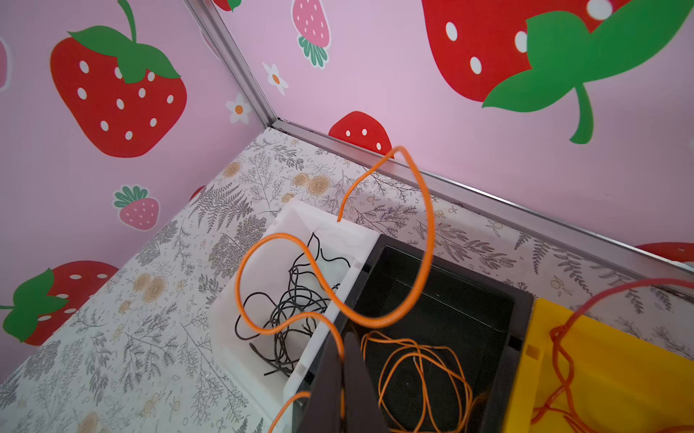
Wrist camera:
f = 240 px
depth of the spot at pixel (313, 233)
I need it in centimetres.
31.1 cm from the camera.
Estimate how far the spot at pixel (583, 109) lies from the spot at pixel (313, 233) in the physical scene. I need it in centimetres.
Roughly 27.9 cm in a straight line.
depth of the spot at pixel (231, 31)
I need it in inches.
The camera is 17.8 in from the spot at pixel (231, 31).
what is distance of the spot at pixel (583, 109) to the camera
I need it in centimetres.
19.6 cm from the camera.
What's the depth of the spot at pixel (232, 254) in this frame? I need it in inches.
It's 14.9 in away.
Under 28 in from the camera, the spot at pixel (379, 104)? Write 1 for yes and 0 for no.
1
